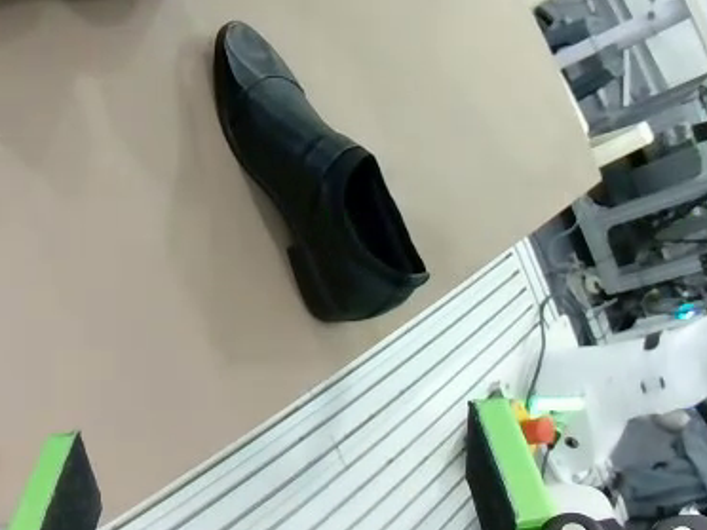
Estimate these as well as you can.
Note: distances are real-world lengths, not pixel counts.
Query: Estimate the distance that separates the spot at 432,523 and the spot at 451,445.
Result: 10.6 centimeters
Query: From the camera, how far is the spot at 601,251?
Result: 277.7 centimeters
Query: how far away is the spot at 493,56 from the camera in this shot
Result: 90.6 centimeters
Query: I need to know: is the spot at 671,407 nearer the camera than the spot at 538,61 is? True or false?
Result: true
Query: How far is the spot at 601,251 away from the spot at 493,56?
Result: 206.6 centimeters
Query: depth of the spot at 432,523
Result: 82.3 centimeters
